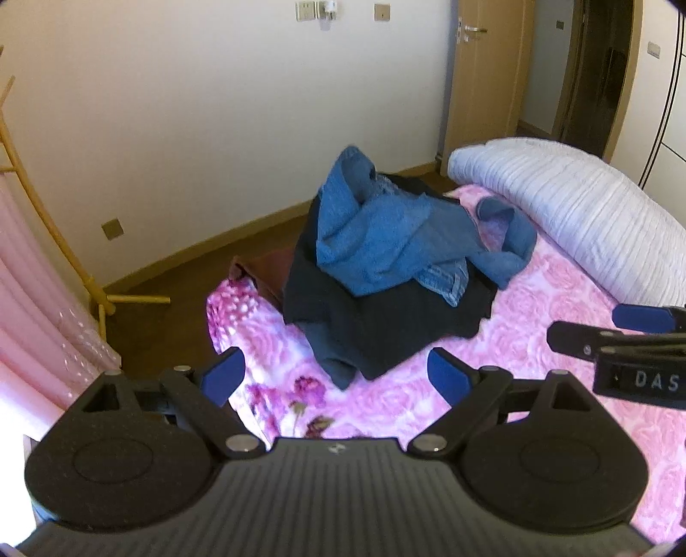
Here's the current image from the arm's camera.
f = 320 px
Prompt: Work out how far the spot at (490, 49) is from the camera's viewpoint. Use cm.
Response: ~137.8 cm.

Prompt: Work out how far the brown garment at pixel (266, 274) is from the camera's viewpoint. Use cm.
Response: ~62.0 cm.

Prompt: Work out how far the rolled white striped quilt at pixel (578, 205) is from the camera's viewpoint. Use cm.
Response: ~66.7 cm.

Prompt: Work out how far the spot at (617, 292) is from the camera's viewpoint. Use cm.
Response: ~58.9 cm.

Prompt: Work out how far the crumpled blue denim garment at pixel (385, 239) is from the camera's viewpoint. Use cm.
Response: ~56.3 cm.

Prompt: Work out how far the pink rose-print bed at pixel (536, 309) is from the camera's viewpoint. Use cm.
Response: ~60.1 cm.

